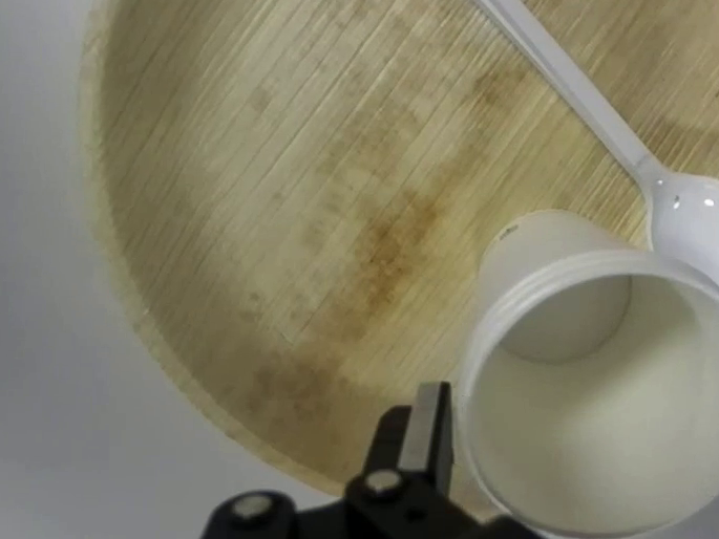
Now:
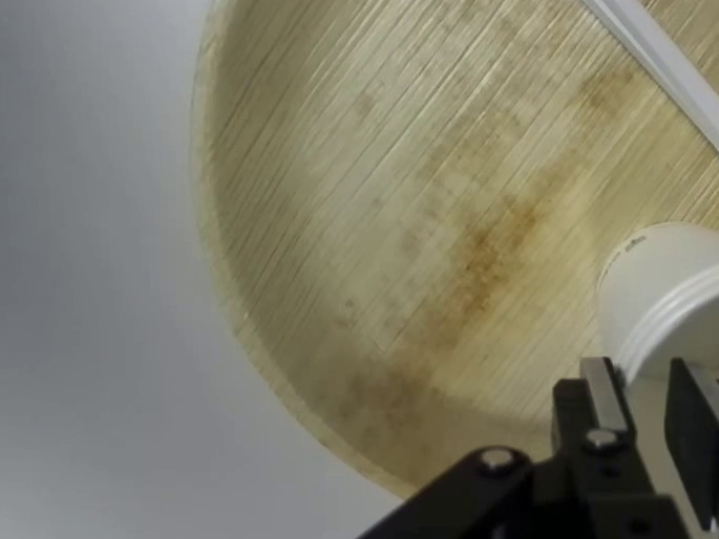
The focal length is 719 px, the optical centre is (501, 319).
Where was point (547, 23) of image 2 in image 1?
[439, 22]
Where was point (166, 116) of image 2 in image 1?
[59, 108]
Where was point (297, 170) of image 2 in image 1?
[193, 166]
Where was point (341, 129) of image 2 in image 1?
[237, 125]
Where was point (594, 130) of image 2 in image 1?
[490, 127]
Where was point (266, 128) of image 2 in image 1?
[158, 125]
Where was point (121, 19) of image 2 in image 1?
[6, 8]
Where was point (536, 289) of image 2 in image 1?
[439, 281]
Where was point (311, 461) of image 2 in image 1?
[225, 451]
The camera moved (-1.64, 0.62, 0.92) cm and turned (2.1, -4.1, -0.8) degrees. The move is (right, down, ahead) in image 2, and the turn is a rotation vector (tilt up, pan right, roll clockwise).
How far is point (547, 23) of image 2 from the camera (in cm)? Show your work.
In image 1: (439, 22)
Lens distortion: small
Corrected for the turn = (439, 22) rotated by (-2.1, 4.1, 0.8) degrees = (495, 53)
Parallax in x = 495 - 547 = -52 px
Pixels from centre = 495 - 501 = -6 px
Depth = (focal length × move right - pixels from centre × move ahead) / parallax = (719 × (-1.64) - (-6) × 0.92) / (-52) = (-1179.16 - (-5.52)) / (-52) = -1173.64 / (-52) = 22.6 cm
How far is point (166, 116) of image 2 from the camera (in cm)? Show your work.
In image 1: (59, 108)
Lens distortion: small
Corrected for the turn = (59, 108) rotated by (-2.1, 4.1, 0.8) degrees = (134, 139)
Parallax in x = 134 - 166 = -32 px
Pixels from centre = 134 - 501 = -367 px
Depth = (focal length × move right - pixels from centre × move ahead) / parallax = (719 × (-1.64) - (-367) × 0.92) / (-32) = (-1179.16 - (-337.64)) / (-32) = -841.52 / (-32) = 26.3 cm
